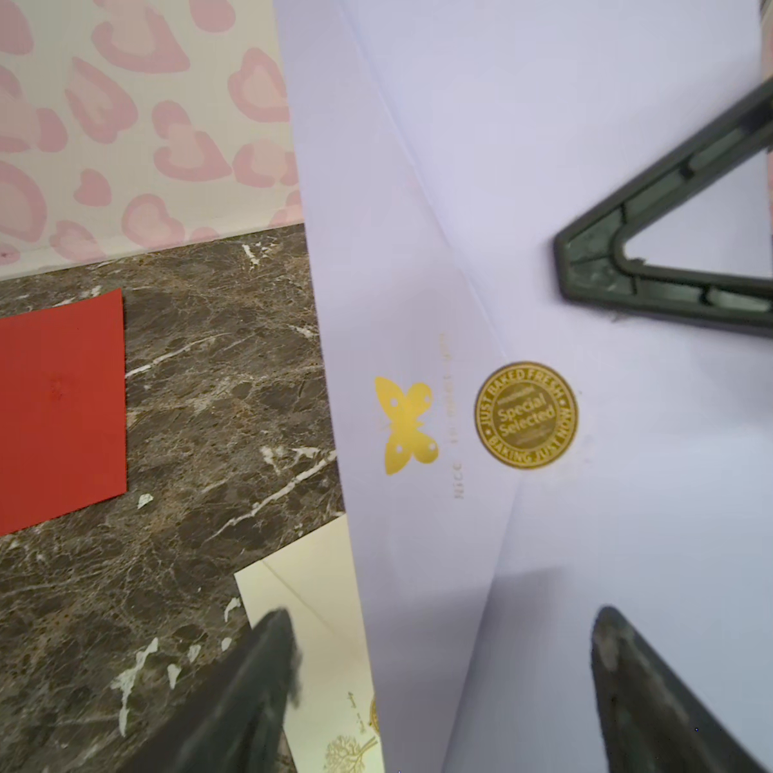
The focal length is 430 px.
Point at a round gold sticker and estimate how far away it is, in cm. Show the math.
Position in the image: (525, 417)
Edge pixels: (475, 415), (577, 415)
Size in the image = 577 − 475 = 102 px
Physical size ≈ 2.4 cm
Distance = focal length × physical size / size in the image = 430 × 2.4 / 102 = 10.1 cm
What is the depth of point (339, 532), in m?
0.297
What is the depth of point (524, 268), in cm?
9.9
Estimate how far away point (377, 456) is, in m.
0.107
